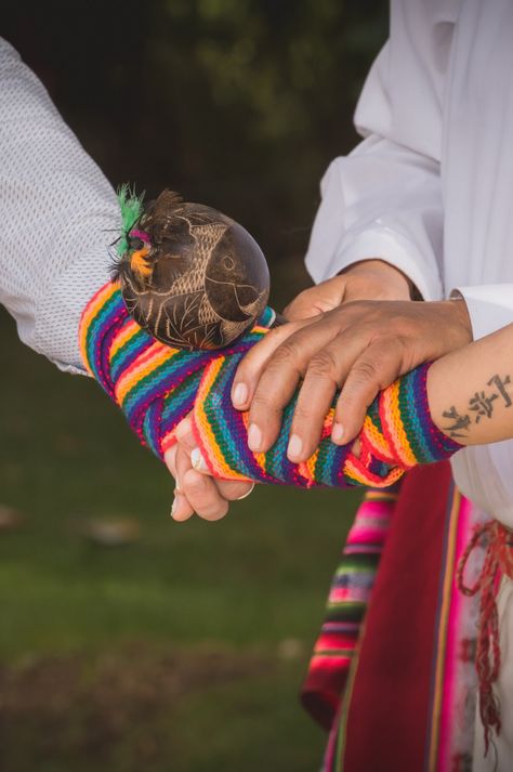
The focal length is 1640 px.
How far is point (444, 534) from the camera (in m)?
1.392
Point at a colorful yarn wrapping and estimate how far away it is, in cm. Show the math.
Pixel: (223, 426)
Endpoints: (83, 357), (454, 452)
Apparent size = √((454 − 83)² + (452 − 357)²) = 383 px
Real size ≈ 26.7 cm
Distance from the camera = focal length × real size ÷ apparent size = 1640 × 26.7 ÷ 383 = 114.3 cm
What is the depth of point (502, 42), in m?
1.281
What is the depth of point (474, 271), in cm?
130.3
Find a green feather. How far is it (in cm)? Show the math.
Pixel: (128, 213)
Endpoints: (121, 256), (127, 182)
Apparent size = √((127 − 121)² + (256 − 182)²) = 74 px
Real size ≈ 5.1 cm
Distance from the camera = focal length × real size ÷ apparent size = 1640 × 5.1 ÷ 74 = 113.0 cm
